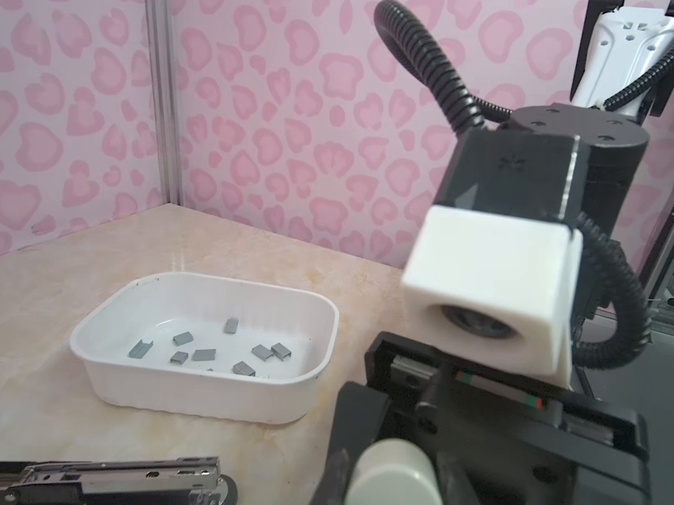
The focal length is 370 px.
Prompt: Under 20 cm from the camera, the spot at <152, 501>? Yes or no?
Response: No

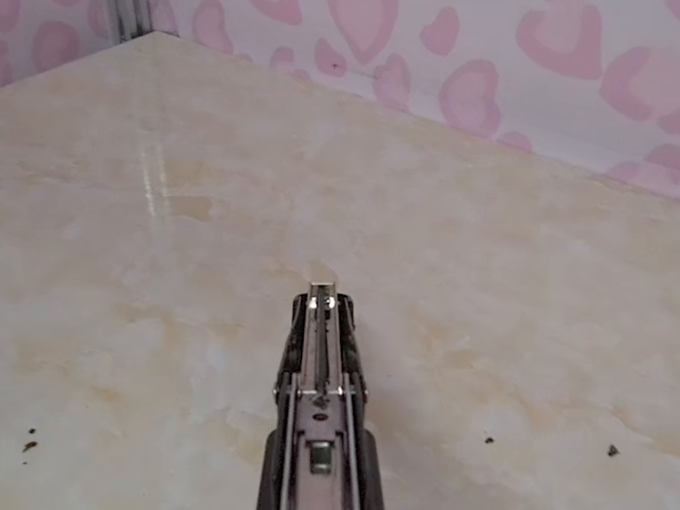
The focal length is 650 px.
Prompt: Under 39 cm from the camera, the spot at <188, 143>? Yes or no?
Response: No

